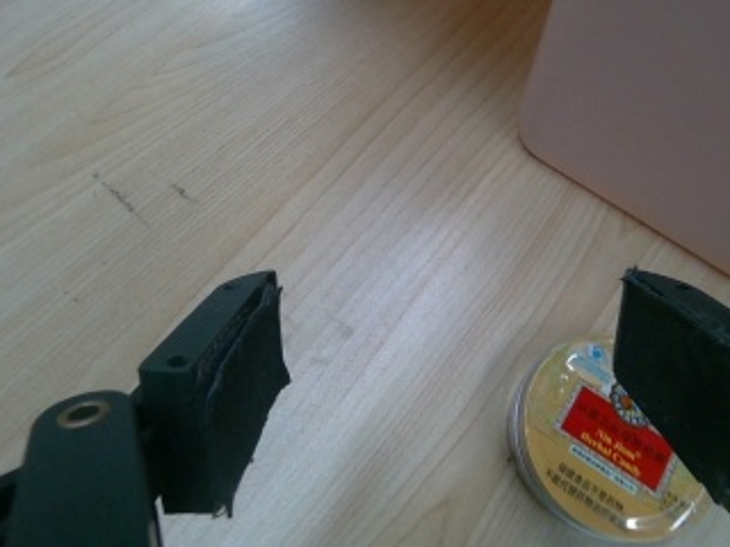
### Which one is deeper in the image, the spot at column 473, row 263 or the round tin at column 603, row 438?
A. the round tin at column 603, row 438
B. the spot at column 473, row 263
B.

### Is it the spot at column 363, row 466 or the spot at column 252, row 183 that's farther from the camera?
A. the spot at column 363, row 466
B. the spot at column 252, row 183
B.

### the depth at the spot at column 10, row 128?
A. 48 centimeters
B. 25 centimeters
B.

### Is the spot at column 427, row 128 nearer to the camera than the spot at column 683, row 274, or the other way round?
A. the spot at column 683, row 274
B. the spot at column 427, row 128
A.

### Checking: how far is the spot at column 651, row 322 from my camera right now?
A. 16 centimeters
B. 54 centimeters
C. 9 centimeters
D. 29 centimeters
C.

### Determine the distance from the round tin at column 603, row 438 to the spot at column 252, row 183.
A. 18 centimeters
B. 11 centimeters
C. 30 centimeters
A.

### Please determine how far apart the spot at column 427, row 128 and the spot at column 473, row 263 are.
A. 4 centimeters
B. 2 centimeters
C. 15 centimeters
D. 7 centimeters
D.

